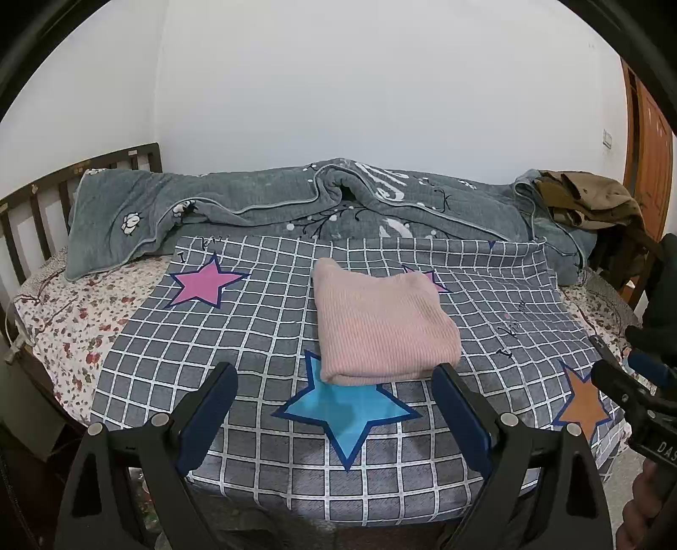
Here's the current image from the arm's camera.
What's farther from the viewpoint: the blue star or the point at x=496, y=274?
Answer:
The point at x=496, y=274, I'd say.
At which pixel can you see the pink folded garment, and how far away, in meters?
Answer:
x=382, y=326, 0.340 m
I'd like to know how much farther the grey quilt at x=253, y=207 is than the point at x=126, y=370 from where the camera is.
Answer:
It's 0.323 m farther away.
Where in the image do you see the grid-pattern sheet, and how far from the camera (in meters)?
Answer:
x=211, y=339, 0.371 m
What's the distance to the point at x=540, y=338 from the camera position?
Answer:
Estimated at 0.386 m.
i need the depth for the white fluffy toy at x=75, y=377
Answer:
This photo doesn't show any white fluffy toy.
